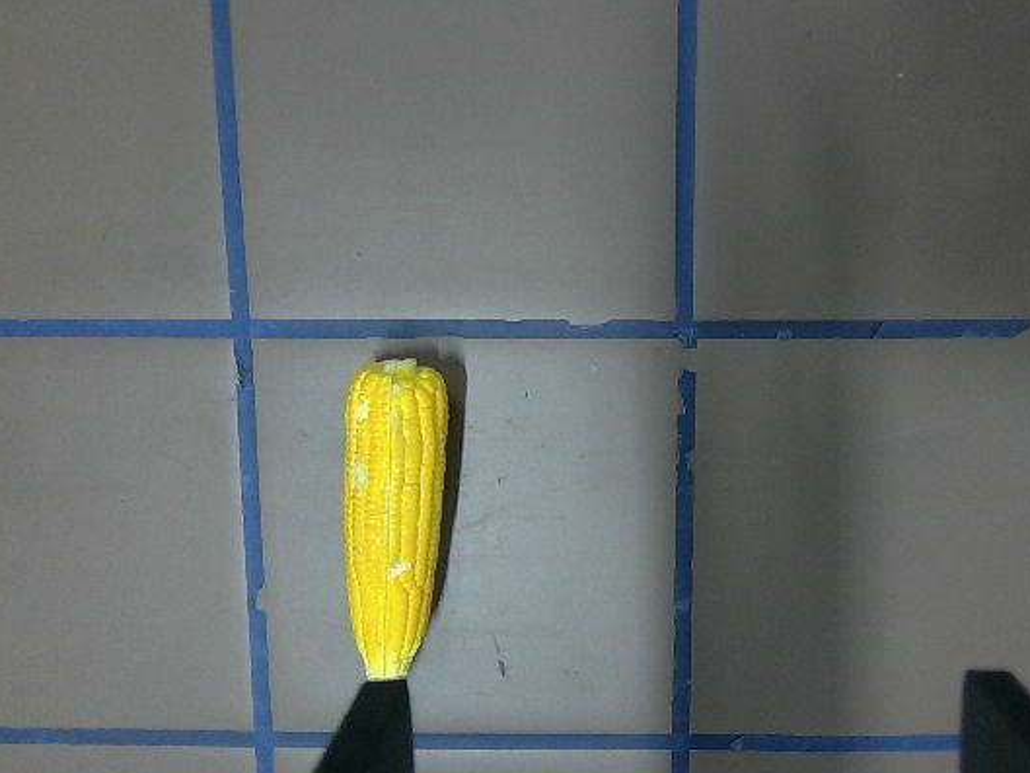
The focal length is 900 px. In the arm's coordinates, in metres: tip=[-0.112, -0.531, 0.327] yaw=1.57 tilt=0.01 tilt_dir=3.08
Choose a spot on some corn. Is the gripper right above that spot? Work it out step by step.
Corn: at (398, 398)
Where the gripper would land: (636, 417)
Error right in the image ~ -0.117 m
Error up in the image ~ 0.020 m
Image right, in the arm's axes = (cos(yaw), sin(yaw)) = (cos(1.57), sin(1.57)) = (0.001, 1.000)
Image up, in the arm's axes = (-sin(yaw), cos(yaw)) = (-1.000, 0.001)
Move = error right * image right + error up * image up = -0.117 * (0.001, 1.000) + 0.020 * (-1.000, 0.001) = (-0.020, -0.117) m
Goal = tip + move = (-0.112, -0.531) + (-0.020, -0.117) = (-0.132, -0.648) m
Distance to move = sqrt((-0.020)**2 + (-0.117)**2) = 0.119 m
Lined up (within 0.02 m)? 0.119 >= 0.02, so no
